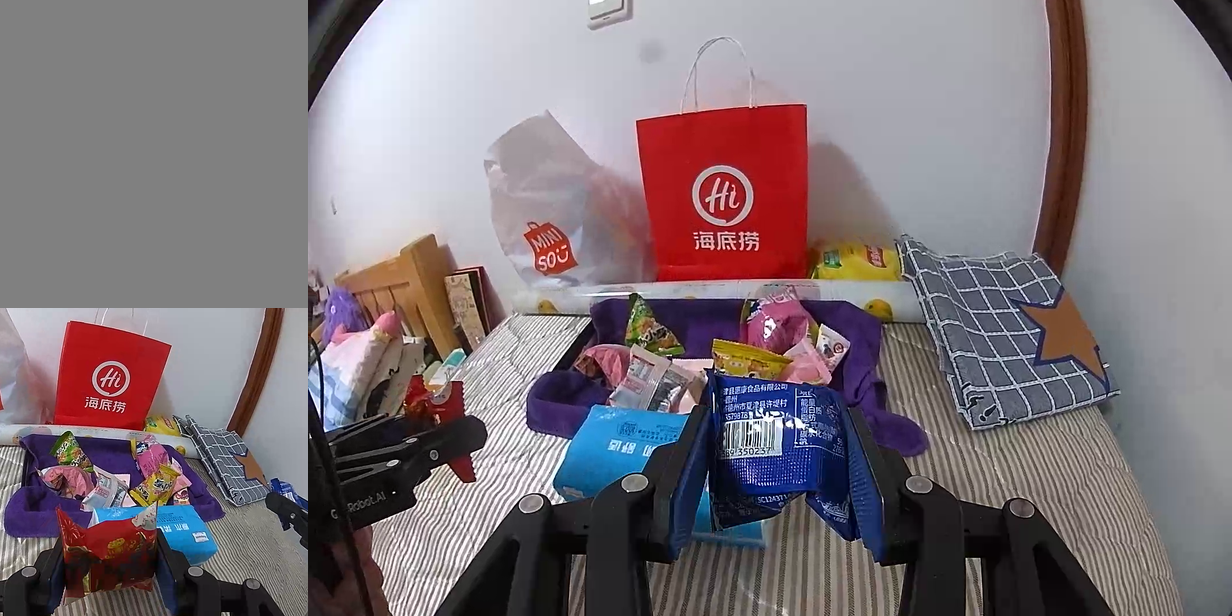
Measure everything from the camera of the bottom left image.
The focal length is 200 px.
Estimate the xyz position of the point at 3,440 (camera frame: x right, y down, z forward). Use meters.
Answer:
(-0.292, -0.052, 0.316)

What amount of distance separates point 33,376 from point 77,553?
44.1cm

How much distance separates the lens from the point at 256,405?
0.731 metres

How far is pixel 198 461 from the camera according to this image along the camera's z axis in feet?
1.914

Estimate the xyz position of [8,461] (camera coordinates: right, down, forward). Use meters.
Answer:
(-0.268, -0.007, 0.305)

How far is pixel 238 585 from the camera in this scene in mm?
72

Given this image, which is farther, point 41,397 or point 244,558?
point 41,397

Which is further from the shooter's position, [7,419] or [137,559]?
[7,419]

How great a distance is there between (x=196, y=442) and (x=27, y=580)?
0.548m

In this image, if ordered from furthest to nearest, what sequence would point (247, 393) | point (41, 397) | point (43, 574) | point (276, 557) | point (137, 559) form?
point (247, 393), point (41, 397), point (276, 557), point (137, 559), point (43, 574)

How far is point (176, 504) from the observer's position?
0.361 meters

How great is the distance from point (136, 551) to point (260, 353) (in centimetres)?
86.2

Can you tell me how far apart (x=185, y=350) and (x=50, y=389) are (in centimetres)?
42.4

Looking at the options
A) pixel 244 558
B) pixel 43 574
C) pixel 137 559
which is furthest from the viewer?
pixel 244 558

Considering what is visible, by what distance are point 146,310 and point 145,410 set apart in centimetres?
30.4

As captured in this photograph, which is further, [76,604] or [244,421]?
[244,421]

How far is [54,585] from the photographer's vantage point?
6.1 cm

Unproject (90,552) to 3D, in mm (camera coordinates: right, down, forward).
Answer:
(-25, 37, 72)

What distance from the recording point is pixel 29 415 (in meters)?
0.366

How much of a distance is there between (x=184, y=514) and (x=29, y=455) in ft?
0.887

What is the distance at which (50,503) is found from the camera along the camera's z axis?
0.262 m

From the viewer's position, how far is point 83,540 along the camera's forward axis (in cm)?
7.5

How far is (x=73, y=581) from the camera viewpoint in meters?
0.072
